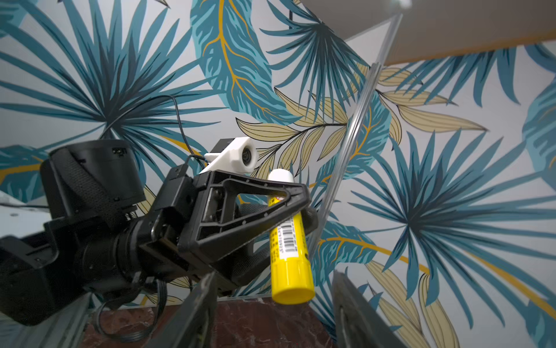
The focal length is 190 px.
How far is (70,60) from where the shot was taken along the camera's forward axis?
41.6 cm

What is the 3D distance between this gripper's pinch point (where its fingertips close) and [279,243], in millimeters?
30

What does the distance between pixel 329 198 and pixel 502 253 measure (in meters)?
0.485

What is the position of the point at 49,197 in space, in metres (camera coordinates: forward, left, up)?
(0.168, 0.193, -0.022)

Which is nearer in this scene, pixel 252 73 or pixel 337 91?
pixel 252 73

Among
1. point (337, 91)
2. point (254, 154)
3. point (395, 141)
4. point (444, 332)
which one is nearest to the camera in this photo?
point (254, 154)

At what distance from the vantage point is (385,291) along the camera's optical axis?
1.964ft

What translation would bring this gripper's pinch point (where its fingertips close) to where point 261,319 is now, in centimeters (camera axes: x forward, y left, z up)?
(56.6, 3.9, -41.8)

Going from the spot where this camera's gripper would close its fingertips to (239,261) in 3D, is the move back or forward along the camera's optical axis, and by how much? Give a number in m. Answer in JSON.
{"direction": "forward", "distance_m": 0.064}

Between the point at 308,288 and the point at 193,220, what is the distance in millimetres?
82

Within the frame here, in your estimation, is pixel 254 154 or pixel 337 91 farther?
pixel 337 91

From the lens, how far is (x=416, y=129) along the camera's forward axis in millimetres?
618

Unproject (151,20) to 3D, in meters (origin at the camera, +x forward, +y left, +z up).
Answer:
(0.450, 0.281, 0.325)

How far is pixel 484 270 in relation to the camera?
44.2cm

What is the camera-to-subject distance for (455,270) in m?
0.481

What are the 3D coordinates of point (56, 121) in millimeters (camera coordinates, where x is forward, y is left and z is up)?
(431, 480, 103)

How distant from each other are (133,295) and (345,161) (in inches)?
30.34

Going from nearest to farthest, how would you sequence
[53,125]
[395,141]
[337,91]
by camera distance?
[53,125]
[395,141]
[337,91]

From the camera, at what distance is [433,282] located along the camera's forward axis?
509 mm

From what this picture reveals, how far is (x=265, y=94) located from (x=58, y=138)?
0.515 meters

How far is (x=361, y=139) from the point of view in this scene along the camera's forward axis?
0.779 meters

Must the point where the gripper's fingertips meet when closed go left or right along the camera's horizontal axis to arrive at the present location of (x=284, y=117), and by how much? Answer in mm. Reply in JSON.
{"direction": "right", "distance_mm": 36}

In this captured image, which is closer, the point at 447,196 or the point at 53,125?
the point at 53,125

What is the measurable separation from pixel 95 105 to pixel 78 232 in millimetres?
417

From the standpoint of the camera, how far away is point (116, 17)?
42.6 cm

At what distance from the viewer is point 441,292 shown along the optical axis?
49.2 centimetres

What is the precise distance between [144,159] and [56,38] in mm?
274
